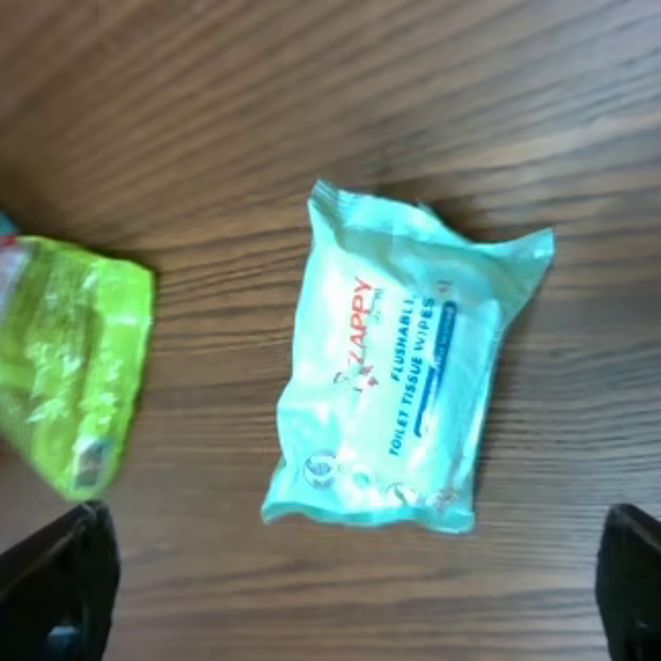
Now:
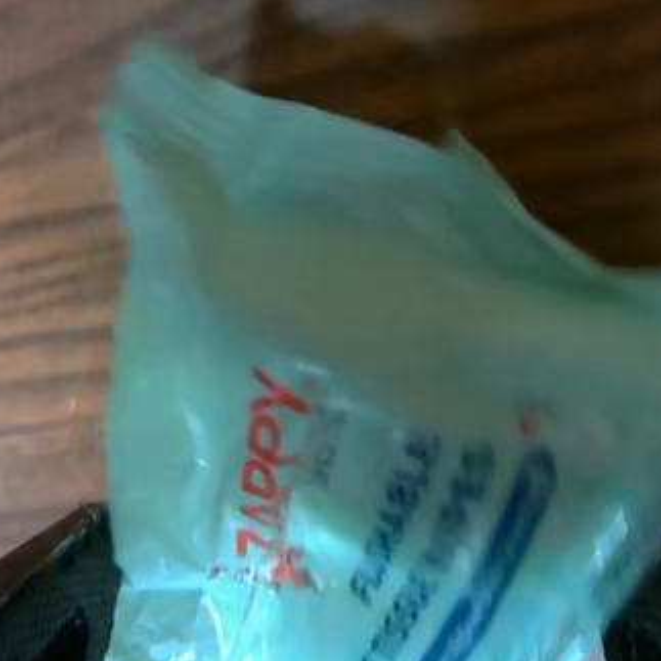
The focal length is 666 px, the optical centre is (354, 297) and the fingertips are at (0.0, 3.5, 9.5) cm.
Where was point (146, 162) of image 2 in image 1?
[320, 213]
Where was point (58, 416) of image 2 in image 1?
[280, 326]
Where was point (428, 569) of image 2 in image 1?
[417, 351]
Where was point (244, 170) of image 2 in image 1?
[350, 217]
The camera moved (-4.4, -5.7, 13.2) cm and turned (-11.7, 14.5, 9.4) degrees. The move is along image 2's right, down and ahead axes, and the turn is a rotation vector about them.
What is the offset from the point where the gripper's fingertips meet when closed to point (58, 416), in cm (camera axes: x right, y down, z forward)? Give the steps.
Match in image 1: (280, 326)
Lens distortion: small
Without the rotation = (280, 326) rotated by (11.7, -14.5, -9.4) degrees = (94, 214)
Shift in y = 214 - 416 = -202 px
Pixels from centre = 214 - 297 = -83 px
Depth = (focal length * move down - pixels from centre * move ahead) / shift = (666 * (-5.7) - (-83) * 13.2) / (-202) = (-3796.2 - (-1095.6)) / (-202) = -2700.6 / (-202) = 13.4 cm
Right of the camera = (x - centre x) * depth / focal length = (58 - 354) * 13.4 / 666 = -6.0 cm
Down from the camera = (y - centre y) * depth / focal length = (416 - 297) * 13.4 / 666 = 2.4 cm
Offset = (right, down, depth) - fingertips = (-6.0, 2.4, 13.4) - (0.0, 3.5, 9.5) = (-6.0, -1.1, 3.9) cm
Would the fingertips close on that exact spot? no
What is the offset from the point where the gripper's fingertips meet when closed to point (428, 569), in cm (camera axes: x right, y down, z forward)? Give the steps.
Match in image 1: (417, 351)
Lens distortion: small
Without the rotation = (417, 351) rotated by (11.7, -14.5, -9.4) degrees = (244, 217)
Shift in y = 217 - 569 = -352 px
Pixels from centre = 217 - 297 = -80 px
Depth = (focal length * move down - pixels from centre * move ahead) / shift = (666 * (-5.7) - (-80) * 13.2) / (-352) = (-3796.2 - (-1056)) / (-352) = -2740.2 / (-352) = 7.8 cm
Right of the camera = (x - centre x) * depth / focal length = (428 - 354) * 7.8 / 666 = 0.9 cm
Down from the camera = (y - centre y) * depth / focal length = (569 - 297) * 7.8 / 666 = 3.2 cm
Offset = (right, down, depth) - fingertips = (0.9, 3.2, 7.8) - (0.0, 3.5, 9.5) = (0.9, -0.3, -1.7) cm
Would the fingertips close on that exact spot? yes
